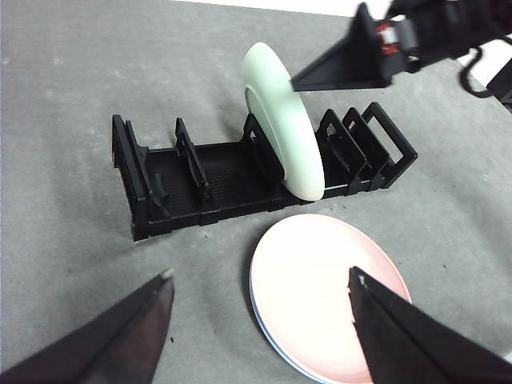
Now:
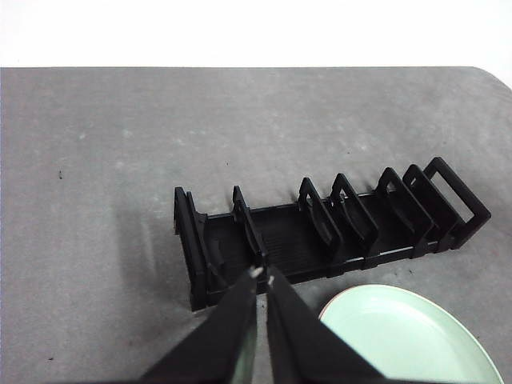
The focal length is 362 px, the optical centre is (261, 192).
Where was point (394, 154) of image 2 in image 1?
[336, 100]
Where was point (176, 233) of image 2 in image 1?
[115, 166]
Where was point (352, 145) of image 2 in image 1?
hidden
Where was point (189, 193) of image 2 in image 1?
[128, 122]
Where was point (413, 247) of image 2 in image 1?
[348, 185]
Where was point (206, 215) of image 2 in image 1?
[147, 148]
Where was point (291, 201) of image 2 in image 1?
[235, 139]
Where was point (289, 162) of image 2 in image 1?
[234, 102]
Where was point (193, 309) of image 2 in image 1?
[134, 238]
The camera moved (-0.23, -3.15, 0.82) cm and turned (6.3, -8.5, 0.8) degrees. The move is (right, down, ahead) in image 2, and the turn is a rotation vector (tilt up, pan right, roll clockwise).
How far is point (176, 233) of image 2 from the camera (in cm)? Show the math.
Match in image 1: (115, 166)
Lens distortion: small
Without the rotation = (115, 166) rotated by (-6.3, 8.5, -0.8) degrees = (174, 208)
Parallax in y = 208 - 233 = -25 px
Pixels from centre = 208 - 192 = 16 px
Depth = (focal length · move down - pixels from centre · move ahead) / parallax = (362 · (-3.15) - 16 · 0.82) / (-25) = (-1140.3 - 13.12) / (-25) = -1153.42 / (-25) = 46.1 cm
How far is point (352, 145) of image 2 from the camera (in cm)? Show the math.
Match in image 1: hidden, so can't triangulate
Depth ≈ 66.9 cm
